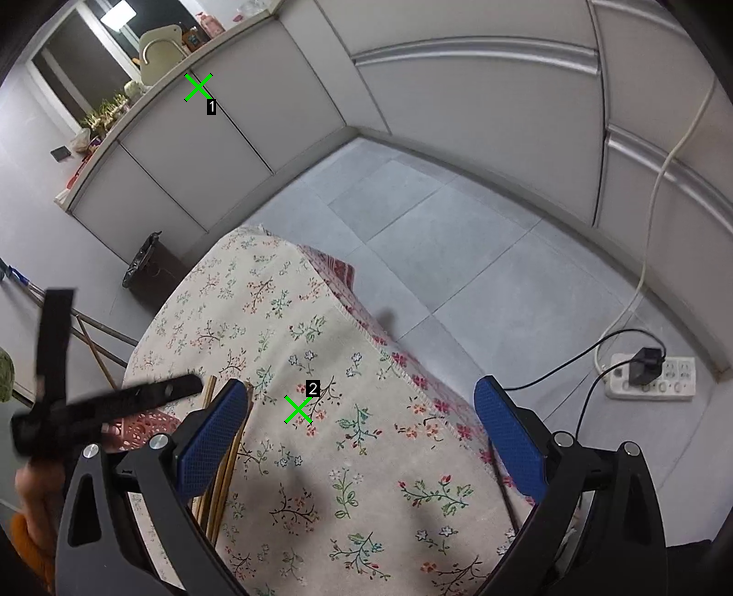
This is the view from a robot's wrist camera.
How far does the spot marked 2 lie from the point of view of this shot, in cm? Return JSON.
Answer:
{"estimate_cm": 26.0}
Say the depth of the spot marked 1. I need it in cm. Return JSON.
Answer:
{"estimate_cm": 72.7}
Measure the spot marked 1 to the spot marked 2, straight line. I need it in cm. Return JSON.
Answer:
{"estimate_cm": 121.3}
